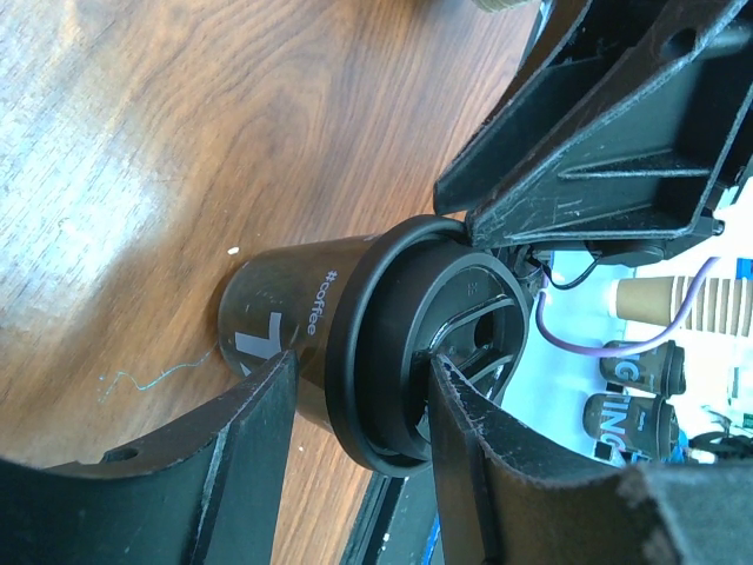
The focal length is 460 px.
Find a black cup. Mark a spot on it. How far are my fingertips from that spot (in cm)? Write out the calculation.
Where the fingertips would meet: pixel (358, 362), depth ≈ 14.8 cm
Black cup: pixel (639, 424), depth ≈ 58.7 cm
Ahead = object depth − fingertip depth = 58.7 − 14.8 = 43.9 cm
Right of the fingertips ≈ 33.8 cm
Down from the fingertips ≈ 15.4 cm
Distance = √(ahead² + right² + down²) = √(43.9² + 33.8² + 15.4²) = 57.5 cm
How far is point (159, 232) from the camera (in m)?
0.178
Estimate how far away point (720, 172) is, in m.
0.160
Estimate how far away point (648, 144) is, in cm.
15.2
